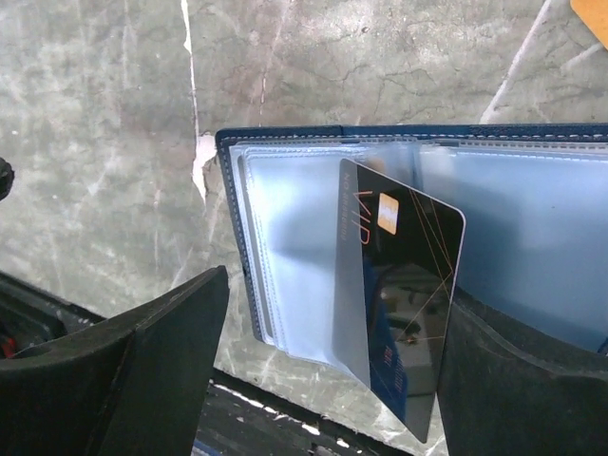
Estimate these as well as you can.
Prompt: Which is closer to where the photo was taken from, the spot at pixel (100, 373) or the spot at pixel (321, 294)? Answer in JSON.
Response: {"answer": "spot at pixel (100, 373)"}

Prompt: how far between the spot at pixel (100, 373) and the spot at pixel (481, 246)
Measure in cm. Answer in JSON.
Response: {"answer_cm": 10.6}

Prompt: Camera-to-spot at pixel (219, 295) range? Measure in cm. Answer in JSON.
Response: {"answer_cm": 14.2}

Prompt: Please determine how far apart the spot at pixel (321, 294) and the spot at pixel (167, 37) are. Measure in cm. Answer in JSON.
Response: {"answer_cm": 12.4}

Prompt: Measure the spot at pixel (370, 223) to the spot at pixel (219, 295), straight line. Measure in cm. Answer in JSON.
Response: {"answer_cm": 5.6}

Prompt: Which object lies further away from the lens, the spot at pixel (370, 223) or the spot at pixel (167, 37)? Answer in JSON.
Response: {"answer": "spot at pixel (167, 37)"}

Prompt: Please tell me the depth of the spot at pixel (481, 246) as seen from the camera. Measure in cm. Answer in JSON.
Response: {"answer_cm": 12.6}

